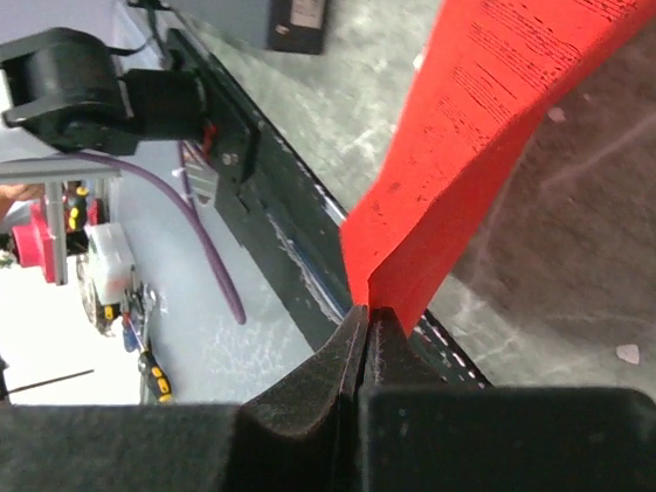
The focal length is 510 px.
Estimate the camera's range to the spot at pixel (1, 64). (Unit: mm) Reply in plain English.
The z-distance from the camera to the spot at pixel (1, 64) is 405 mm.
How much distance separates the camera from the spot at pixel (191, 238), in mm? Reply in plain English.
The camera is separated from the spot at pixel (191, 238) by 601 mm.
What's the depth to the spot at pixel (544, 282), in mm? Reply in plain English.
The camera's distance to the spot at pixel (544, 282) comes out to 228 mm.
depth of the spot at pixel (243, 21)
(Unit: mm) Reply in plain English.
The distance between the lens and the spot at pixel (243, 21) is 334 mm.
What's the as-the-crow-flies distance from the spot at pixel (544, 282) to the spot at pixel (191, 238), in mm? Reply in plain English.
The distance separating the spot at pixel (544, 282) and the spot at pixel (191, 238) is roughly 452 mm.
